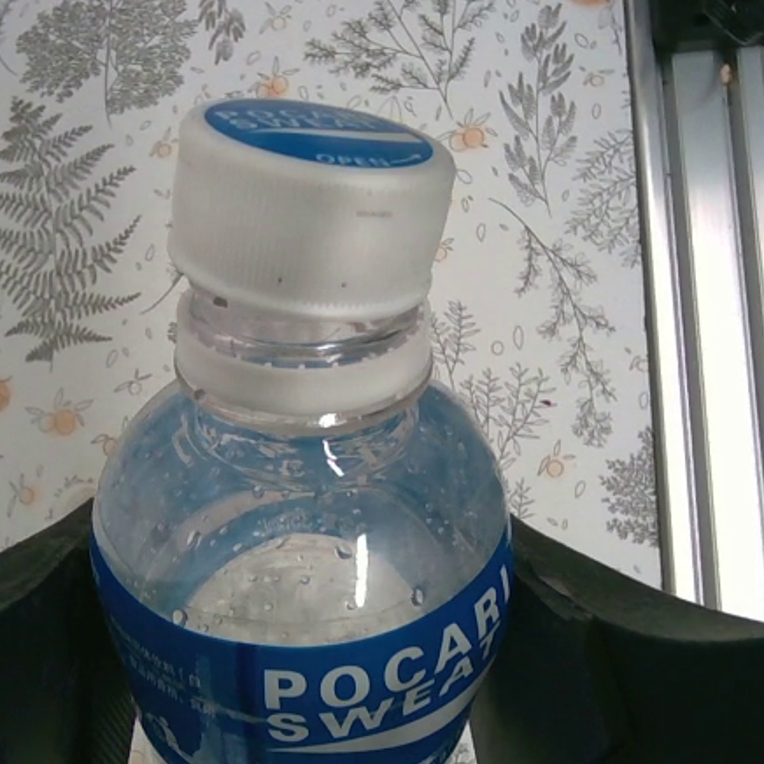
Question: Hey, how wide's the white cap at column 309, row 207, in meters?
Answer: The real-world width of the white cap at column 309, row 207 is close to 0.028 m.

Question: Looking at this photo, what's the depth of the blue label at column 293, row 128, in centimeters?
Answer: The blue label at column 293, row 128 is at a depth of 7.0 cm.

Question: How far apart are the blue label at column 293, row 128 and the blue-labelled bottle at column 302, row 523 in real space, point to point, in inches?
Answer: The 3D distance between the blue label at column 293, row 128 and the blue-labelled bottle at column 302, row 523 comes to 1.7 in.

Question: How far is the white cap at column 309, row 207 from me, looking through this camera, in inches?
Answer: The estimated depth of the white cap at column 309, row 207 from the camera is 2.5 in.

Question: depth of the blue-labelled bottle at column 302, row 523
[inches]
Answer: Relative to the camera, the blue-labelled bottle at column 302, row 523 sits at a depth of 3.2 in.

